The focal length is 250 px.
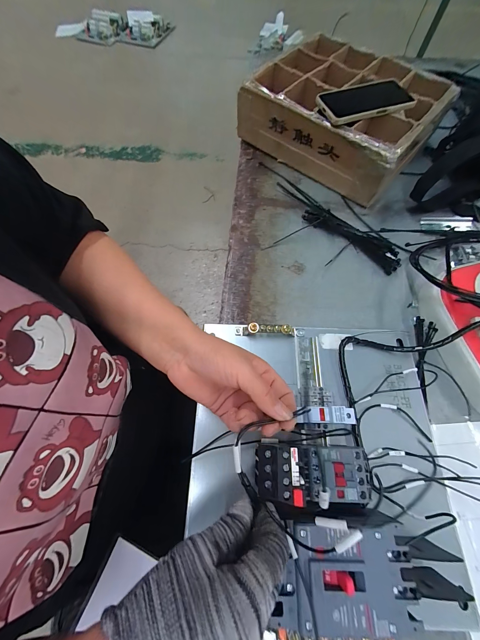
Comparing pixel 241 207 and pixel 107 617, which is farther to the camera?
pixel 241 207

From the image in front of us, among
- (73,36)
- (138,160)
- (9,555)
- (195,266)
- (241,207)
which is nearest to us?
(9,555)

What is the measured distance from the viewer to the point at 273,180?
52.1cm

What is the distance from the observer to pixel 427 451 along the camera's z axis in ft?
1.038

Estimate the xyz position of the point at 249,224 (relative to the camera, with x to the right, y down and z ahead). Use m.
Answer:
(0.018, -0.183, 0.482)

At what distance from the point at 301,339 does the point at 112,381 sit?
0.260 meters

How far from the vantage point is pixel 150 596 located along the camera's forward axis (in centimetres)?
16.2

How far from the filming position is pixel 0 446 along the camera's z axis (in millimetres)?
147

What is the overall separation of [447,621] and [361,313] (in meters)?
0.351

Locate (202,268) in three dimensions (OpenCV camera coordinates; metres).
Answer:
(-0.176, -0.242, 1.180)

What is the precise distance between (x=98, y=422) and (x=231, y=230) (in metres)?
0.383

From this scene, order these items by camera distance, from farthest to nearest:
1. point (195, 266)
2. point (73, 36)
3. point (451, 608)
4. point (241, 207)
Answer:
point (73, 36) > point (195, 266) > point (241, 207) > point (451, 608)

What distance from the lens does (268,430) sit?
0.756 feet

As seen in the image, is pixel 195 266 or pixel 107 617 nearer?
pixel 107 617

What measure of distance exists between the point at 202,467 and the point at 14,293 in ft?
0.895

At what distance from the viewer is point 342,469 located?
0.238 metres

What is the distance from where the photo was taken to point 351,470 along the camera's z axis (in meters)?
0.242

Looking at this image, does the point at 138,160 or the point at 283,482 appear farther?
the point at 138,160

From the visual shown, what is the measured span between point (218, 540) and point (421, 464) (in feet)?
0.872

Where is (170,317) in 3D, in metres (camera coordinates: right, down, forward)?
(-0.072, -0.003, 0.259)

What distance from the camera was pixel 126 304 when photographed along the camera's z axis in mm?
264

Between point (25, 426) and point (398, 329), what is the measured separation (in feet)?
1.458

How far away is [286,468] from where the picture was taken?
227 millimetres
